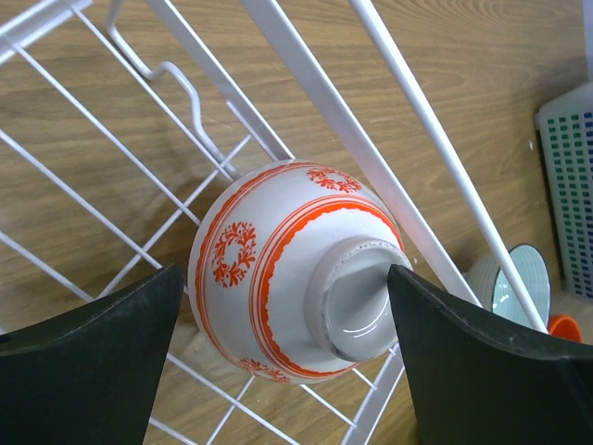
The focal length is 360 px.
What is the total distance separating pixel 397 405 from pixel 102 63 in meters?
0.335

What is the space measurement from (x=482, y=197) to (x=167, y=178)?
0.332m

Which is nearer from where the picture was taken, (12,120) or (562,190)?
(12,120)

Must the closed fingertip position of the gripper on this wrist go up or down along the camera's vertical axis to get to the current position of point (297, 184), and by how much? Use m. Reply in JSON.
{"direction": "up", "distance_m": 0.035}

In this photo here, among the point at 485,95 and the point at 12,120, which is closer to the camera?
the point at 12,120

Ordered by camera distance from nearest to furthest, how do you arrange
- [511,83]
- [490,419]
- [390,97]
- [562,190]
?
[490,419] < [390,97] < [511,83] < [562,190]

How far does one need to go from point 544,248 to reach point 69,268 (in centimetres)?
53.7

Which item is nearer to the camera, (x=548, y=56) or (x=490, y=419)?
(x=490, y=419)

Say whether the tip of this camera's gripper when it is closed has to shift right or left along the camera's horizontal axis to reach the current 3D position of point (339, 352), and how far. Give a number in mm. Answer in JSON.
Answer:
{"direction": "right", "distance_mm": 21}

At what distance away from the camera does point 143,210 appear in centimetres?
19.8

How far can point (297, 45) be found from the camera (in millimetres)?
124

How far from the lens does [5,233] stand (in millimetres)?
164

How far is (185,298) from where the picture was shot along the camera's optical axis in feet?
0.691

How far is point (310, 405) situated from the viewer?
26.5 centimetres

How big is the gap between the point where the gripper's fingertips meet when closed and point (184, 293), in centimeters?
8.6

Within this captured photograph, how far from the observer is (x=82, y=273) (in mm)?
182

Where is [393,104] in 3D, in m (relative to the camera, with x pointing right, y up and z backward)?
(0.081, 0.105, -0.310)

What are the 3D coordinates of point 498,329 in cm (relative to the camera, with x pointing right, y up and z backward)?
(4.5, -2.3, -8.0)

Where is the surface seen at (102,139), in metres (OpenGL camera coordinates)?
(-0.101, 0.045, -0.186)

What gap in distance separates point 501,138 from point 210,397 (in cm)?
40.4

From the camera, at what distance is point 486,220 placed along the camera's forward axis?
0.129m

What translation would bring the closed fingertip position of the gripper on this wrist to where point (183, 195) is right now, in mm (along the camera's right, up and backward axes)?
(-60, 37, -62)

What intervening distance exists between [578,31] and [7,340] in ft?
2.432

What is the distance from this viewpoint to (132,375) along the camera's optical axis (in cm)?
10.6

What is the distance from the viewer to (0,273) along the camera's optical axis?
6.44 inches

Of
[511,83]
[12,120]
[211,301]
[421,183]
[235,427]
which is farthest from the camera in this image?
[511,83]

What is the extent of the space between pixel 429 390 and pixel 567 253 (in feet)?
1.648
